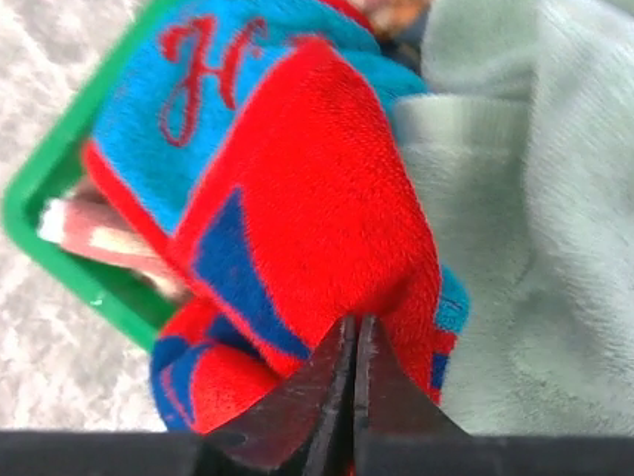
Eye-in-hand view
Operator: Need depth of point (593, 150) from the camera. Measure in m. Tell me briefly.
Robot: From the lens, point (593, 150) is about 0.171 m away.
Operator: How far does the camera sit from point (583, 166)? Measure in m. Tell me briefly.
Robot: Along the camera's viewing axis, point (583, 166) is 0.172 m out.
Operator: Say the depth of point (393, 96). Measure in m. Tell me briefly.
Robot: From the viewpoint of this photo, point (393, 96) is 0.206 m away.
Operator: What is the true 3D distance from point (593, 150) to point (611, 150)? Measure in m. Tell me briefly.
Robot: Point (593, 150) and point (611, 150) sit about 0.005 m from each other.
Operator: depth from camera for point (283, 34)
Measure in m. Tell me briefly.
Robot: Point (283, 34) is at a depth of 0.231 m.
